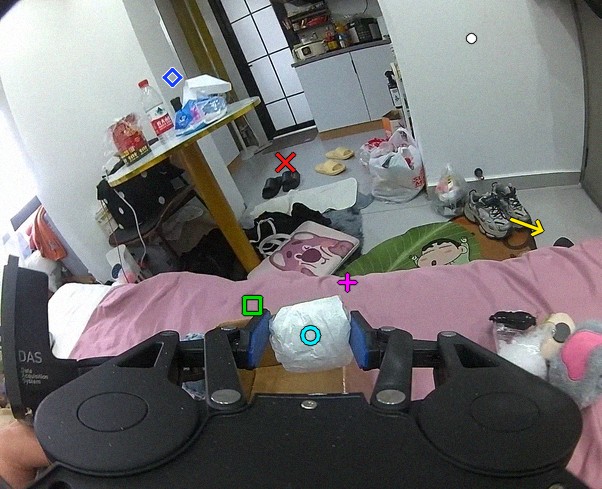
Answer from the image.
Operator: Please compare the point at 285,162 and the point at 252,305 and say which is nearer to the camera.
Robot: I'd say the point at 252,305.
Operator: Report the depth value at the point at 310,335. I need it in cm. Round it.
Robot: I'd say 13 cm.
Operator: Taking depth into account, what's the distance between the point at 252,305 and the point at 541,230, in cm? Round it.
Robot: They're about 112 cm apart.
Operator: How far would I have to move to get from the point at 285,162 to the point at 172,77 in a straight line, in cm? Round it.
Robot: About 121 cm, straight-line.
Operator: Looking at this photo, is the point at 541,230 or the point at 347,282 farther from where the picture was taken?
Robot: The point at 541,230, it's more distant.
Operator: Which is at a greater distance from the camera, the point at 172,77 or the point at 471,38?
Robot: It would be the point at 172,77.
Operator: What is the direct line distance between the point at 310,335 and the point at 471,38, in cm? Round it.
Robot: Around 125 cm.
